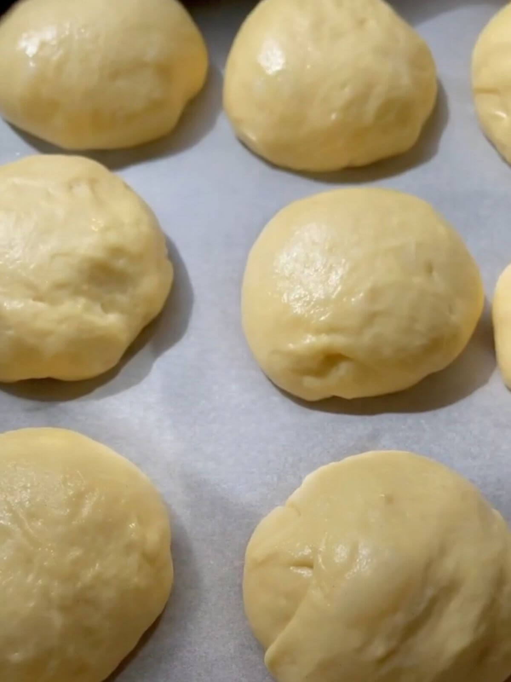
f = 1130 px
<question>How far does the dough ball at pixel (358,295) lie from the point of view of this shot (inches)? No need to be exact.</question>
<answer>about 14 inches</answer>
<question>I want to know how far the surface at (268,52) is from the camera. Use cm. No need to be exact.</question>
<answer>about 39 centimeters</answer>
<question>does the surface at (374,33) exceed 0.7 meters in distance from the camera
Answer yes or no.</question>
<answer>no</answer>
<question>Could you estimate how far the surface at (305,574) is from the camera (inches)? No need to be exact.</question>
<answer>about 12 inches</answer>
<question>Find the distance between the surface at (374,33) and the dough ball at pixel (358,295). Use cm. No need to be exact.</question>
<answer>about 10 centimeters</answer>
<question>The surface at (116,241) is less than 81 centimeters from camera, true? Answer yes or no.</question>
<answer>yes</answer>
